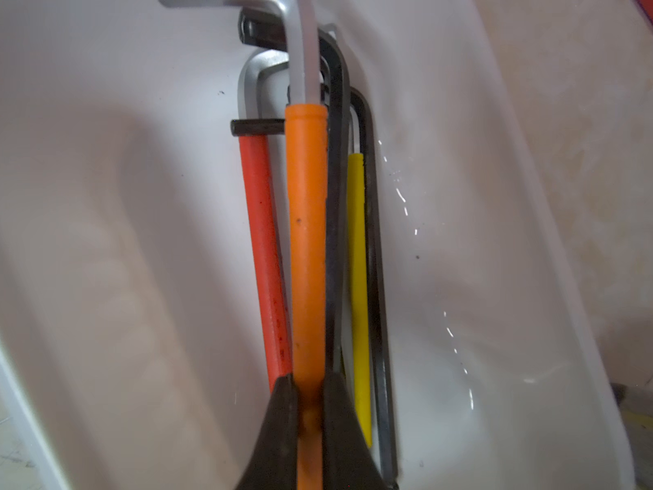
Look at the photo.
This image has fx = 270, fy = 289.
Query: Depth ordering question: the surface at column 348, row 183 in front of the orange-sleeved hex key near column 304, row 237 relative to the camera?
Result: no
Query: How far into the scene is the surface at column 338, row 410, counting from the camera? Roughly is fine.
Result: 77 millimetres
Query: How much further from the camera does the surface at column 13, row 447 appear to be than the surface at column 368, row 462? Roughly is fine.
Result: 54 millimetres
Query: How much distance separates the camera from the surface at column 607, row 201? Roughly is fine.
Result: 194 millimetres
Query: Give me the range from the camera to the surface at column 154, row 152. Roughly is fine.
Result: 121 millimetres
